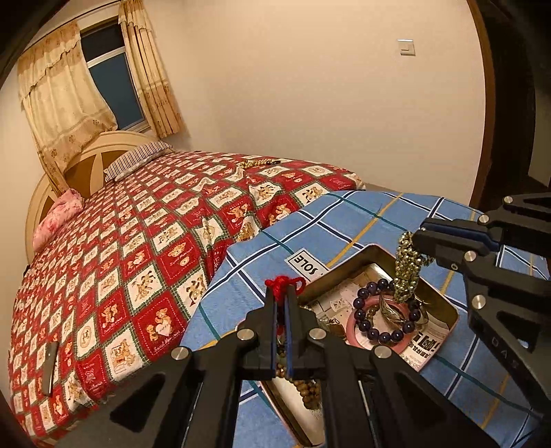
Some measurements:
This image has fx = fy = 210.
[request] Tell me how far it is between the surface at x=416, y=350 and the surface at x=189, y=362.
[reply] Roughly 22.5cm.
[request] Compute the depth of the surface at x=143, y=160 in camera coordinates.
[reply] Roughly 137.9cm.
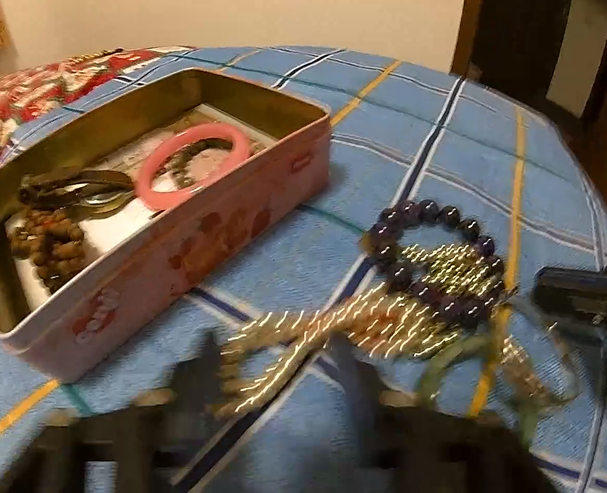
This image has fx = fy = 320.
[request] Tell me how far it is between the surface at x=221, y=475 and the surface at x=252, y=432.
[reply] Roughly 2.1cm.
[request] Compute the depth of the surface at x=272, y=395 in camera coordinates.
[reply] Roughly 11.3cm.
